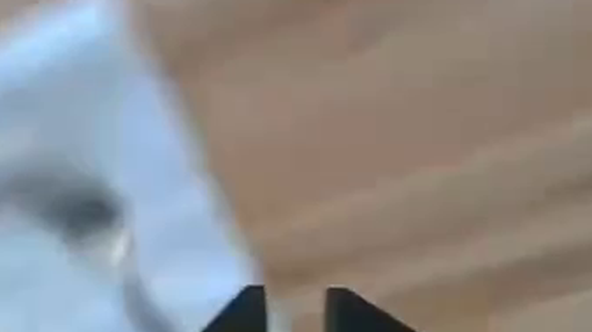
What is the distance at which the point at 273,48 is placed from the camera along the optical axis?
0.587ft

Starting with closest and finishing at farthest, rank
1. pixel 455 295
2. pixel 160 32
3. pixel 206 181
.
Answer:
pixel 160 32
pixel 206 181
pixel 455 295

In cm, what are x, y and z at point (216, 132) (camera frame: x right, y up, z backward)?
(-2.7, 1.1, -19.4)

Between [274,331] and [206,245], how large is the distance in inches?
2.31

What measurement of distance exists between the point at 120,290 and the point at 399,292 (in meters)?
0.118

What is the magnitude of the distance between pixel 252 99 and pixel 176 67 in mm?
26

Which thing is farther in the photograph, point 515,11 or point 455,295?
point 455,295

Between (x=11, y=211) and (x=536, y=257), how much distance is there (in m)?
0.207

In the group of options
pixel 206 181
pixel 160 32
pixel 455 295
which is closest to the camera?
pixel 160 32

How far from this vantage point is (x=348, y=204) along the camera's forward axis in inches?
8.44

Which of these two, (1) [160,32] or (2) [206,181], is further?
(2) [206,181]

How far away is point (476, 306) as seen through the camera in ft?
0.820

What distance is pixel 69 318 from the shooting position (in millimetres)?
239

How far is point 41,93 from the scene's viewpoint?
0.583 ft

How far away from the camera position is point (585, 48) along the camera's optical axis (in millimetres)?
188

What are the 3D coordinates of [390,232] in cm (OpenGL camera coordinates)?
(3.6, -2.6, -22.3)

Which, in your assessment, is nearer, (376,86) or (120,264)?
(376,86)

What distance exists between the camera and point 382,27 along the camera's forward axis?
0.178m

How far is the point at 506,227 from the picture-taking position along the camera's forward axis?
0.226m

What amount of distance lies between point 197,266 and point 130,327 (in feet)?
0.164

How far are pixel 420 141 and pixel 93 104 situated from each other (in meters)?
0.110

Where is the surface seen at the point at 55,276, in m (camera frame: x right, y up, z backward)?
(-0.100, -0.046, -0.225)

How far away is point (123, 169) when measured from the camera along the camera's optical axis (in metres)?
0.198
